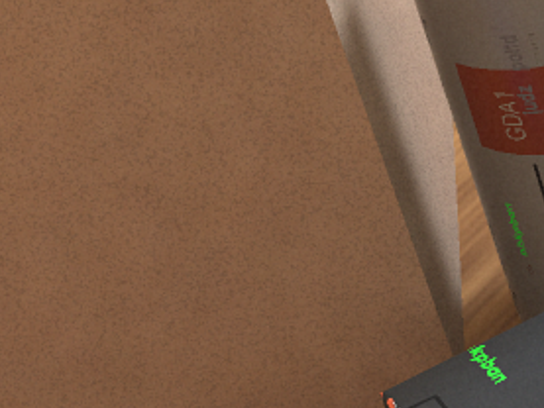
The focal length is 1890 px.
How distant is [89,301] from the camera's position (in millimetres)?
479

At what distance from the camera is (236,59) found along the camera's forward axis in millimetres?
438

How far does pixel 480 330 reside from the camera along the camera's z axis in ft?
1.673

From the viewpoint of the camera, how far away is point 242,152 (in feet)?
1.483
